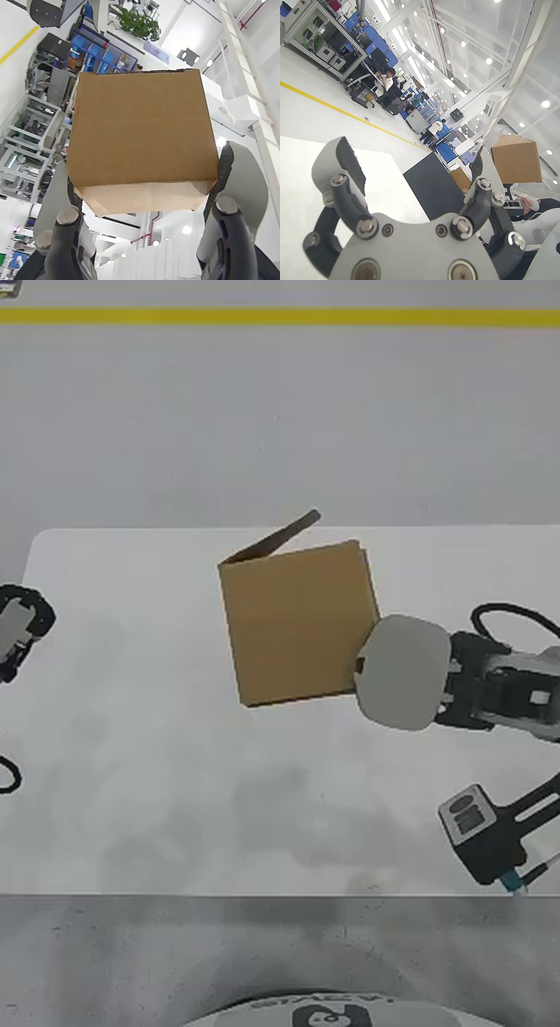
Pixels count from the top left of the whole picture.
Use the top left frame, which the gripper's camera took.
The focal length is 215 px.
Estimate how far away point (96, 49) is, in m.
4.700
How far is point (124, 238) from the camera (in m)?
6.740
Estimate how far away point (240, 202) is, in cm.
9.0
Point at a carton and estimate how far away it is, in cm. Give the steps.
Location: (140, 128)
Endpoints: (69, 145), (214, 140)
Size in the image = sqrt((214 - 69)^2 + (145 - 140)^2) = 145 px
True size: about 7.7 cm
Distance from the camera = focal length * true size / size in the image = 215 * 7.7 / 145 = 11.4 cm
